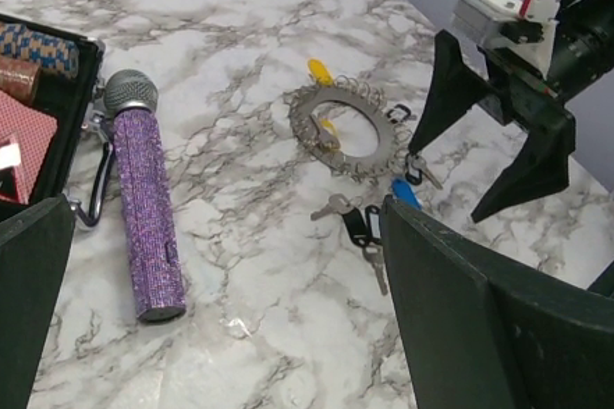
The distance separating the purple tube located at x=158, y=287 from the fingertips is 10 inches.
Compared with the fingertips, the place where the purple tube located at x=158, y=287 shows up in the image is lower.
